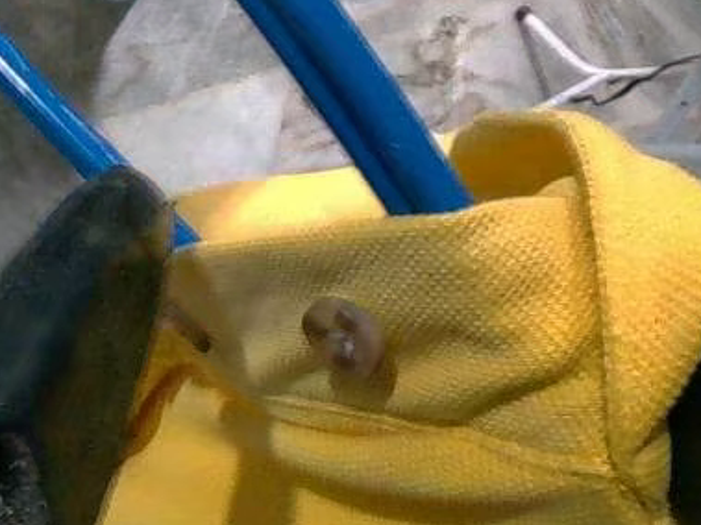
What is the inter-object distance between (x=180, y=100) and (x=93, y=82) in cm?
10.9

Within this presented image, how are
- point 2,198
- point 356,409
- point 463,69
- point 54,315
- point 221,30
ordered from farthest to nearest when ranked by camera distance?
point 463,69 → point 221,30 → point 2,198 → point 356,409 → point 54,315

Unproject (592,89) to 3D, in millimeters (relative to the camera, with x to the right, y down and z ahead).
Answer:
(397, -284, 1218)

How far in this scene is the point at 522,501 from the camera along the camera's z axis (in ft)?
0.251

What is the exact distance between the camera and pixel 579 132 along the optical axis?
80 millimetres

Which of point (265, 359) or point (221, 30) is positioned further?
point (221, 30)

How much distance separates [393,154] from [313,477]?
0.046 metres

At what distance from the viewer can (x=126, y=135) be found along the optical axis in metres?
0.894

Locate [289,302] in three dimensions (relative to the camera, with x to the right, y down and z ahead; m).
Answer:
(-0.007, 0.005, 0.090)

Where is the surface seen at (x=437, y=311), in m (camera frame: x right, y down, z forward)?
(0.008, 0.005, 0.074)

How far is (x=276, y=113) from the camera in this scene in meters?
1.010

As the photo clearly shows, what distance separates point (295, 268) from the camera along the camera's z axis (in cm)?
8.8

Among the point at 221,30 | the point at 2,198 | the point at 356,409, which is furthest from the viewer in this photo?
the point at 221,30

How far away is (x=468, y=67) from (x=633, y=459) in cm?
122.8

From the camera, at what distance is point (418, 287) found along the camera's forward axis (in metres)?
0.075

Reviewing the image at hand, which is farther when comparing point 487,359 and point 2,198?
point 2,198

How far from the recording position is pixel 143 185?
0.087m

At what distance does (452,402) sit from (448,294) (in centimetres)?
1.2

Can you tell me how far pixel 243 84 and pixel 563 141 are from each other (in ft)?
3.149

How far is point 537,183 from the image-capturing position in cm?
8.7

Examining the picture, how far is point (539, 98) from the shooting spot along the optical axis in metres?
1.305

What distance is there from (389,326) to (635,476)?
0.088 ft

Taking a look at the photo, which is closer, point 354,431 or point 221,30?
point 354,431
